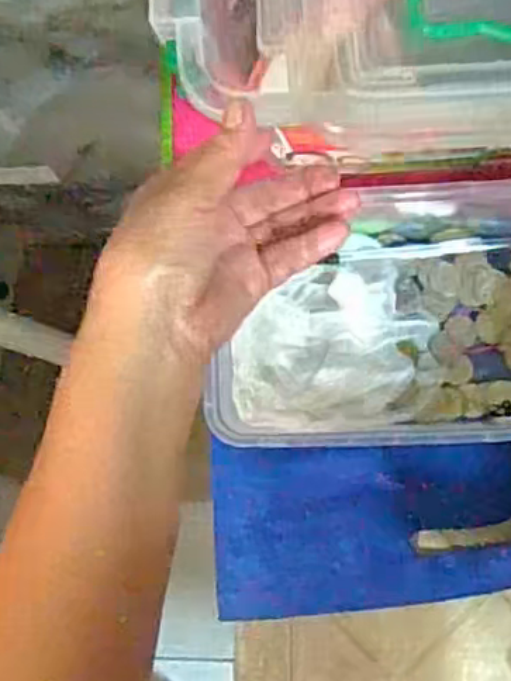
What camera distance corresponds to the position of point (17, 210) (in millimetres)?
1055

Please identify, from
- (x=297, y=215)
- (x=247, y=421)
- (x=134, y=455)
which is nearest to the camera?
(x=134, y=455)

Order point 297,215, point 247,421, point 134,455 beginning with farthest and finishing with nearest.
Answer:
point 247,421 > point 297,215 > point 134,455

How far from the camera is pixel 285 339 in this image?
56.7 centimetres

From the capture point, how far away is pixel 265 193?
0.44 m

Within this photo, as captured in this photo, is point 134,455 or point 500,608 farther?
point 500,608

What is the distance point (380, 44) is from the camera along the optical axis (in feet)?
1.68

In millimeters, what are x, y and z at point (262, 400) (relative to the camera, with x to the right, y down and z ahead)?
(5, 38, 550)

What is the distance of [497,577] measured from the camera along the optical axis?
0.56 meters

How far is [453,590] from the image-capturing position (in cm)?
56.9

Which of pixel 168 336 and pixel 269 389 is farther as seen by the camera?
pixel 269 389

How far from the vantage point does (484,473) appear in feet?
1.86

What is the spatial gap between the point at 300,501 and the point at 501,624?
0.507ft

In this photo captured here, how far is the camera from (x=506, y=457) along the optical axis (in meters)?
0.56

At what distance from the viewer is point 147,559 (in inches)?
14.35

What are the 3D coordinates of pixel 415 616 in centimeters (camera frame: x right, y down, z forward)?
(10.7, 18.4, 56.3)

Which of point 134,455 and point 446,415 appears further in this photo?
point 446,415

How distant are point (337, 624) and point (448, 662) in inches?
3.03

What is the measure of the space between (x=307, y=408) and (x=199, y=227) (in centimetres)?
20.7

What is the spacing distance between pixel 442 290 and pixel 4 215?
0.64m

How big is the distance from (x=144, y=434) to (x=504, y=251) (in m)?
0.32

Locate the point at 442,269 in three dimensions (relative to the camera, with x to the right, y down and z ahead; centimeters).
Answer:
(12.9, -4.9, 58.7)
